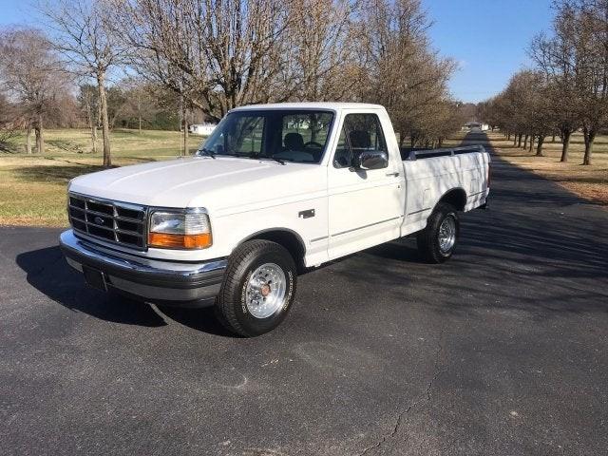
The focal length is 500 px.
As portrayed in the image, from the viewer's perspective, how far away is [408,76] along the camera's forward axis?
2562 centimetres

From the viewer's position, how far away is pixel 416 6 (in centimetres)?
2498

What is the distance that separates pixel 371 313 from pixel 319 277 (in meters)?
1.23

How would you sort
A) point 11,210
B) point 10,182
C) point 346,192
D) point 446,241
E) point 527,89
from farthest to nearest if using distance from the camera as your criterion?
point 527,89
point 10,182
point 11,210
point 446,241
point 346,192

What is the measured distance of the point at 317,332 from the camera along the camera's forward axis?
14.3ft

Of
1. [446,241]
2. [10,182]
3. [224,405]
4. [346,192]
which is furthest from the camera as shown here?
[10,182]

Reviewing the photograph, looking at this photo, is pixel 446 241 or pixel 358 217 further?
pixel 446 241

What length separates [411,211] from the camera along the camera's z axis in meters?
5.80

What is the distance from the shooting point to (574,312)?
4.91 meters

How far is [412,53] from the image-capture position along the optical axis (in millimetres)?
25047

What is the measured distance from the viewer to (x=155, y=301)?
374cm

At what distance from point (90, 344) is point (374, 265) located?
3580 millimetres

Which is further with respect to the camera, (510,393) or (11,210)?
(11,210)

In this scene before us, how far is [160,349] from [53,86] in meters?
40.7

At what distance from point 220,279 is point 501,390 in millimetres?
2131

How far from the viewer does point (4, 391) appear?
3330 mm

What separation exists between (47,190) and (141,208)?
12.4m

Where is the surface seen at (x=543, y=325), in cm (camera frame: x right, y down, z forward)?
(219, 89, 457)

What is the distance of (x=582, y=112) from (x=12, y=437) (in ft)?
65.8

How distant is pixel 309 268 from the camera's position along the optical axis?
15.5ft

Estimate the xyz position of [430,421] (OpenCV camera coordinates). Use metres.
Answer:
(0.78, 1.18, 3.06)

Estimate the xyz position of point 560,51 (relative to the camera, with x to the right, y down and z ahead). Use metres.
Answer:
(10.15, -6.96, 19.73)

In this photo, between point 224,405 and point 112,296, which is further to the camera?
point 112,296
